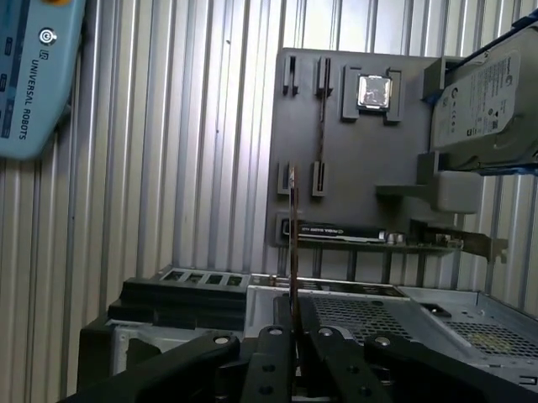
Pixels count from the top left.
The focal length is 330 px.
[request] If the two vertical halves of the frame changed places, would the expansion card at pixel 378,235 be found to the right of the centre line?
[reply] No
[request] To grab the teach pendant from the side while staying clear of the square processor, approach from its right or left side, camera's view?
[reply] Left
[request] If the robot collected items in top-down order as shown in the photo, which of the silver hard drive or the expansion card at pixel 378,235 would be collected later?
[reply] The expansion card
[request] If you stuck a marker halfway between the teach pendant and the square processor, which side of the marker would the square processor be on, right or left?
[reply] Right
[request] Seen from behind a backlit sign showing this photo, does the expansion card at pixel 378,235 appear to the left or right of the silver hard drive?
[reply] Right
